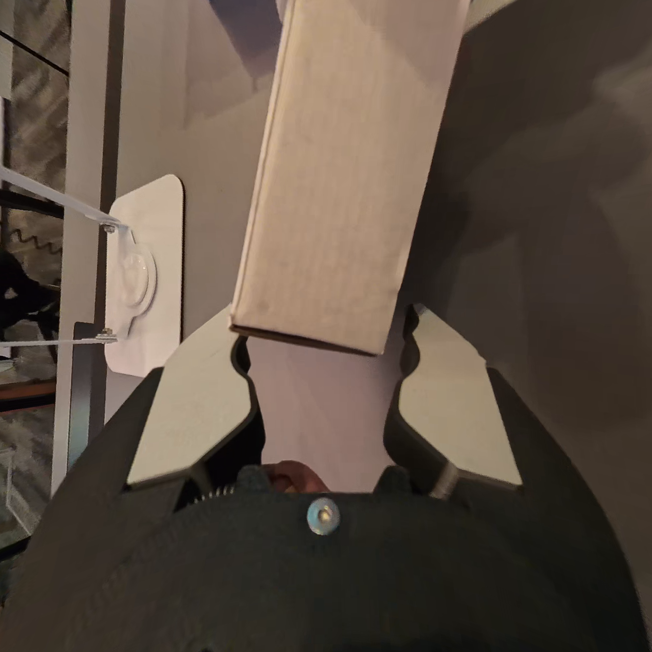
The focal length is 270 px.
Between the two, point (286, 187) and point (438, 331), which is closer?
point (286, 187)

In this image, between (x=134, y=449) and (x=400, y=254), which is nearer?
(x=134, y=449)

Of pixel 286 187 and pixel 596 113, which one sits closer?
pixel 286 187

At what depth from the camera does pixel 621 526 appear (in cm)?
12.3

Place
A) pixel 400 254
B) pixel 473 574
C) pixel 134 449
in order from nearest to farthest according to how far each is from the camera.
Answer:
pixel 473 574
pixel 134 449
pixel 400 254

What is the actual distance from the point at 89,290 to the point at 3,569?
396.6 centimetres

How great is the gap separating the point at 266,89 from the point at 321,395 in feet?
0.860

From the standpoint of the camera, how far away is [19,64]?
3.022 meters

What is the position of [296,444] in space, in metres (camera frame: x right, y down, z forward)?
(-0.023, 0.092, 0.213)

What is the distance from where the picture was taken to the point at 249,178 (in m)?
0.244

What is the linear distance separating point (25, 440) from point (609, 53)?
410.3 centimetres

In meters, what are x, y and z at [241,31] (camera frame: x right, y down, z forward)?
(-0.077, -0.272, 0.252)

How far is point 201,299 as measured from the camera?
27.5cm

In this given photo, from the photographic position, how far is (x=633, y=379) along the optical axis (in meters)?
0.122

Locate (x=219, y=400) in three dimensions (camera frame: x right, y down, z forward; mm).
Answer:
(-29, 21, 76)

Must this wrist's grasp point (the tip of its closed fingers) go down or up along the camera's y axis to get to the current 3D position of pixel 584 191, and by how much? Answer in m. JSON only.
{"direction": "up", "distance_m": 0.054}

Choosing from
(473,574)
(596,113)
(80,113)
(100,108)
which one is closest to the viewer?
(473,574)

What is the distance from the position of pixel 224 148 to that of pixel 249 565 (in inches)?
12.34

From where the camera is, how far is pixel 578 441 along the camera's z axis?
131mm

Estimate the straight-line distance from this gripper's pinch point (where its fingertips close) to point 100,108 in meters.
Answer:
0.520

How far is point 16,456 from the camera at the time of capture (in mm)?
2760

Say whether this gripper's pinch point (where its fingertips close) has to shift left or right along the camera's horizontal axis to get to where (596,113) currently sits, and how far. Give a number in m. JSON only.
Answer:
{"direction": "right", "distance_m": 0.128}

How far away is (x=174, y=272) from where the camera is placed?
29.3 centimetres

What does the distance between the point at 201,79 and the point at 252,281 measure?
327mm

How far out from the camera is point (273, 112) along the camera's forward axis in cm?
7.9

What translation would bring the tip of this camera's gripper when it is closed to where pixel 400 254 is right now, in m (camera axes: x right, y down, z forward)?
(0.024, -0.013, -0.053)

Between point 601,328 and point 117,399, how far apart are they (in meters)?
0.474
